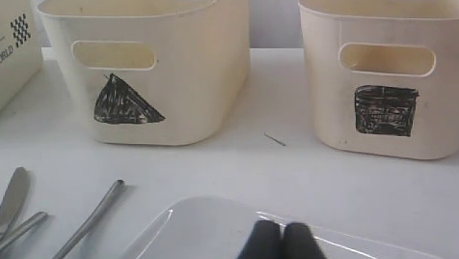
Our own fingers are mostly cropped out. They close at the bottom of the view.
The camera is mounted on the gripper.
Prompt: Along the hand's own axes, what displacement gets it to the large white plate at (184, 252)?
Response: 68 mm left / 132 mm down / 194 mm forward.

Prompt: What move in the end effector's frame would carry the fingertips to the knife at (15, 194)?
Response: 230 mm left / 128 mm down / 277 mm forward.

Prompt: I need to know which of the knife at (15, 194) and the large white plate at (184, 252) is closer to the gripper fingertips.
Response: The large white plate.

